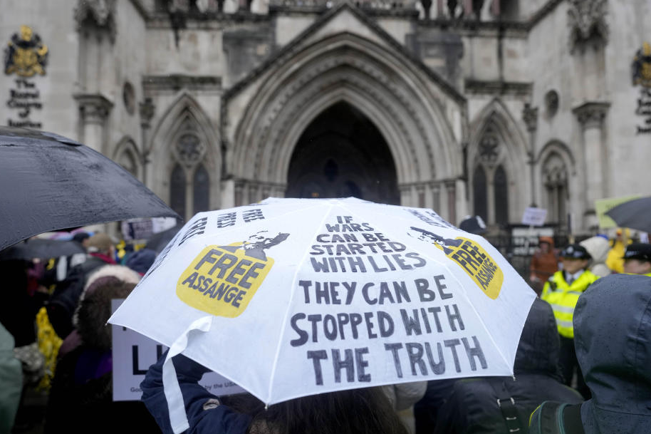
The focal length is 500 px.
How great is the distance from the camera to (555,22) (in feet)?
49.1

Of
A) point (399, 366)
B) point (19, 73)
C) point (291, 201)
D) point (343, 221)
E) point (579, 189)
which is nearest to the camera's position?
point (399, 366)

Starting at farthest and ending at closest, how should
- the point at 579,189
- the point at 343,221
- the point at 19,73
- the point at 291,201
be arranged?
1. the point at 579,189
2. the point at 19,73
3. the point at 291,201
4. the point at 343,221

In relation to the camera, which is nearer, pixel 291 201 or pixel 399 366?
pixel 399 366

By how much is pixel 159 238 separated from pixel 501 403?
5608mm

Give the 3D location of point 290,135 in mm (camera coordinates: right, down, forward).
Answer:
(-1067, -2512, 15565)

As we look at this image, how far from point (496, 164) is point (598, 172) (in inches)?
128

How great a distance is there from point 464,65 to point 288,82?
5.67m

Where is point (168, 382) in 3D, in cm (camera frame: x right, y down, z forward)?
(-45, 48, 145)

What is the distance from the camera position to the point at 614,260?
674cm

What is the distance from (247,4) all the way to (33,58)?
745 cm

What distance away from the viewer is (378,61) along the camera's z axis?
49.5 feet

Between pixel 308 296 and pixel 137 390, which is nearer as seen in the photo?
pixel 308 296

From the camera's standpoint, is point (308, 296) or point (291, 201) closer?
point (308, 296)

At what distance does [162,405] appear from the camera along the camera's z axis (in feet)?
5.34

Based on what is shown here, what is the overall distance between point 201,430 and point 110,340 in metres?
1.21

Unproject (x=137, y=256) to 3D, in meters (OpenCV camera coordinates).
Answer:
(-1.74, 0.36, 4.66)

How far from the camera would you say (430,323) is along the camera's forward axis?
4.92ft

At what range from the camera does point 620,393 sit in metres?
1.38

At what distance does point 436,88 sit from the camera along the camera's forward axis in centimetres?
1495

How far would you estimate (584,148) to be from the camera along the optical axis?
13855 mm

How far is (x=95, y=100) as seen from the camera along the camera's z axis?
11976 mm

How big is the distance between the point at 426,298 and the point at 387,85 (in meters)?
14.5
